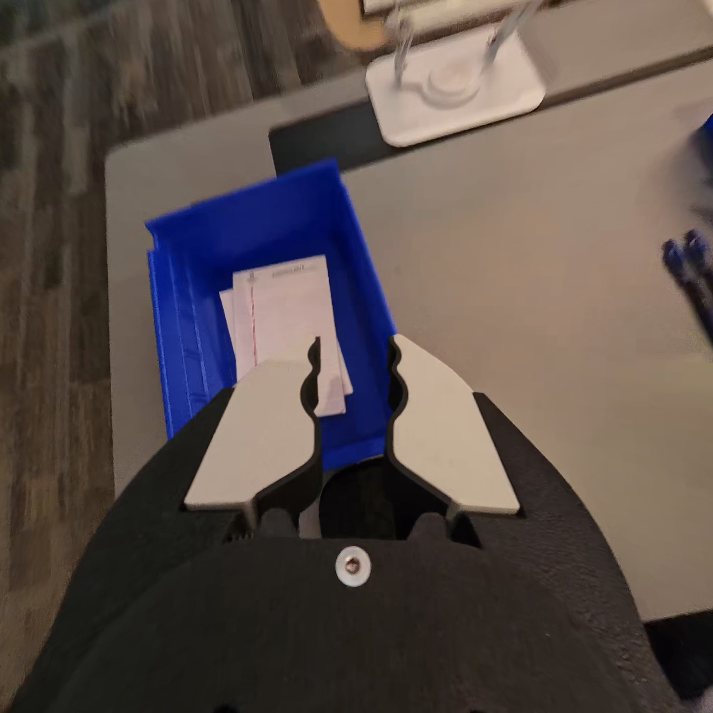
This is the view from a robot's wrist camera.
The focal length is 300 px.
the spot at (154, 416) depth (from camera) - 37 centimeters
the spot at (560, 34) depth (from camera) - 44 centimeters
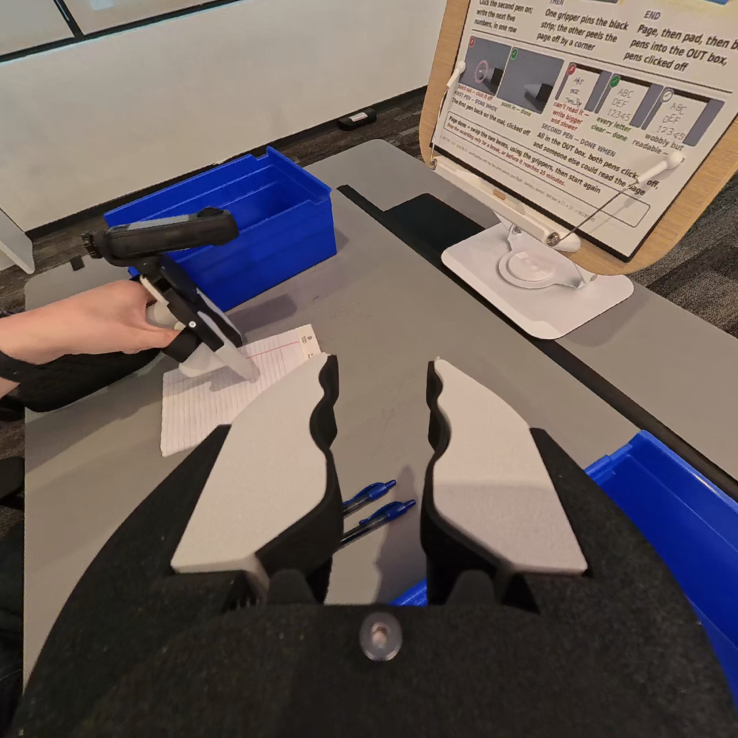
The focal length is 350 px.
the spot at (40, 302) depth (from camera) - 63 centimeters
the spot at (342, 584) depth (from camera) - 30 centimeters
